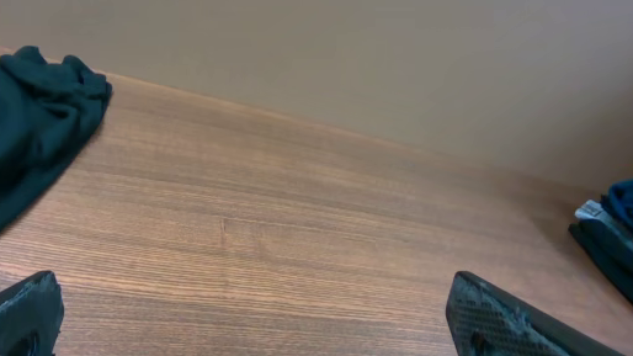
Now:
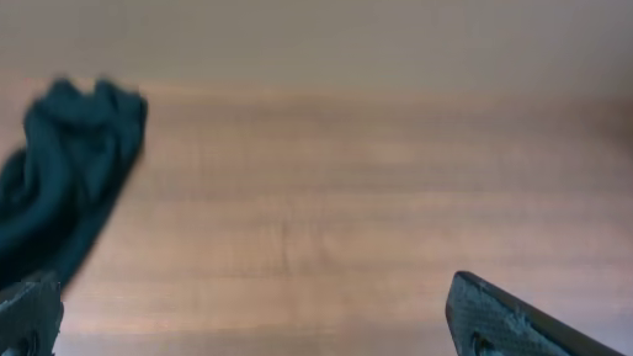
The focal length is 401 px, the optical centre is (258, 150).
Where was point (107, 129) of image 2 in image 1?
[70, 100]
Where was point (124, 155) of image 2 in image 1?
[83, 127]
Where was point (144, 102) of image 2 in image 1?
[109, 86]
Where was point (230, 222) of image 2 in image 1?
[177, 205]
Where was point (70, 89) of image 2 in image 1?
[38, 56]
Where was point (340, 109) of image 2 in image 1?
[293, 132]
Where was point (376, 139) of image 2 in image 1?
[321, 163]
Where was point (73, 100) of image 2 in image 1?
[39, 65]
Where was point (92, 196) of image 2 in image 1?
[45, 154]
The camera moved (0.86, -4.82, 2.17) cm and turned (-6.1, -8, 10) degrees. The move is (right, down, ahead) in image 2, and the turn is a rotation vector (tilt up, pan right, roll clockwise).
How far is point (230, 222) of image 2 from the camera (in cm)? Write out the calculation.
Match in image 1: (177, 205)
Lens distortion: small
With the camera's turn undone = (177, 205) rotated by (6.1, 8, -10) degrees = (241, 170)
Shift in y = 170 - 222 = -52 px
Pixels from centre = 170 - 150 = 20 px
Depth = (focal length * move down - pixels from centre * move ahead) / shift = (401 * (-4.82) - 20 * 2.17) / (-52) = (-1932.82 - 43.4) / (-52) = -1976.22 / (-52) = 38.0 cm
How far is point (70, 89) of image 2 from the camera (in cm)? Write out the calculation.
Match in image 1: (38, 56)
Lens distortion: small
With the camera's turn undone = (38, 56) rotated by (6.1, 8, -10) degrees = (86, 52)
Shift in y = 52 - 89 = -37 px
Pixels from centre = 52 - 150 = -98 px
Depth = (focal length * move down - pixels from centre * move ahead) / shift = (401 * (-4.82) - (-98) * 2.17) / (-37) = (-1932.82 - (-212.66)) / (-37) = -1720.16 / (-37) = 46.5 cm
